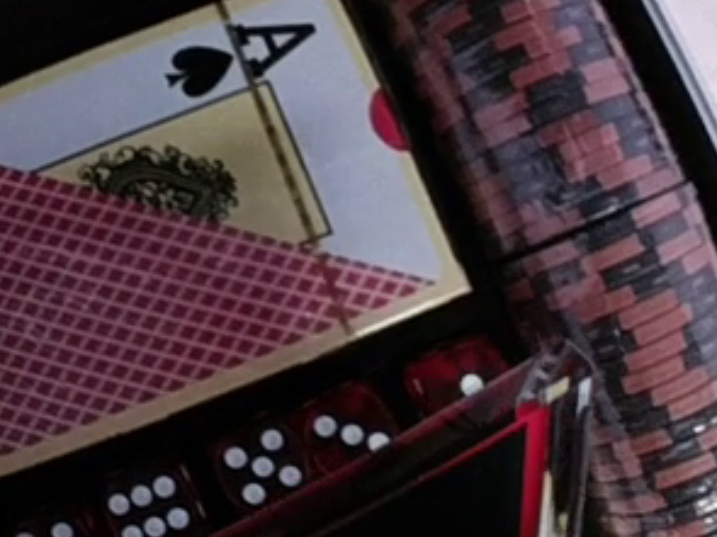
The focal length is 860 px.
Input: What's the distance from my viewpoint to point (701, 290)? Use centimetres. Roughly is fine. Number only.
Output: 13
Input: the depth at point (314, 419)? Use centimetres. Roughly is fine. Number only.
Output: 15
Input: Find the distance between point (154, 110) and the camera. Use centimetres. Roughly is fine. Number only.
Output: 14
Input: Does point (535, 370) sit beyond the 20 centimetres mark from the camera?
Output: nope
